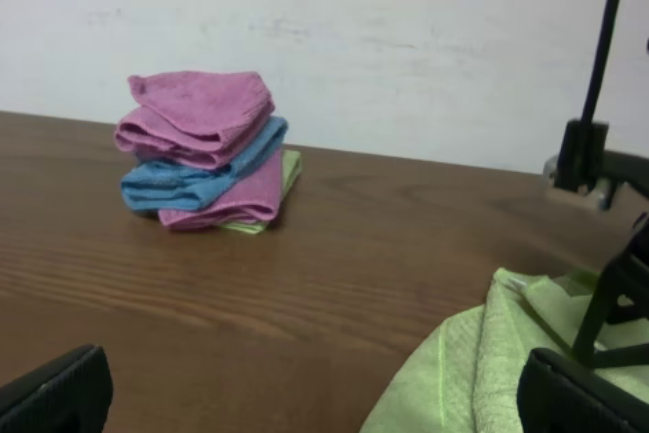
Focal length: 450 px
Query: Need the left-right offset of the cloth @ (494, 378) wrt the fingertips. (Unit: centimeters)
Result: right by 11.9 cm
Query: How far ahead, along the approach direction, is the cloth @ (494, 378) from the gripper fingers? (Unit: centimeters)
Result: approx. 13.9 cm
